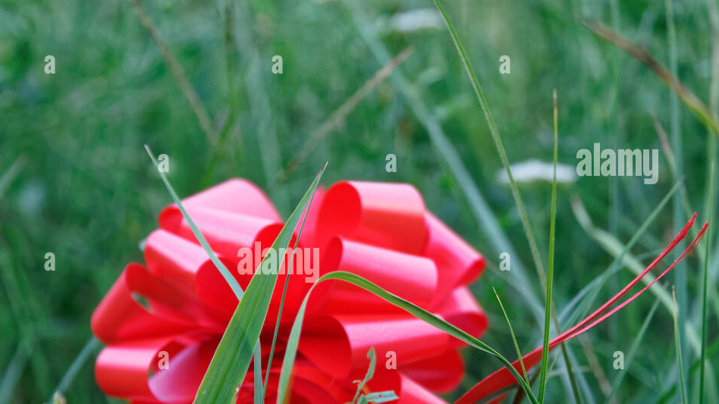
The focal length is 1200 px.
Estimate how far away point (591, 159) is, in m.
0.975
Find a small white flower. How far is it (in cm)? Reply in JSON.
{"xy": [537, 172], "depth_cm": 88.8}
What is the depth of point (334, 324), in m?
0.697
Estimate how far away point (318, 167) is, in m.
1.120
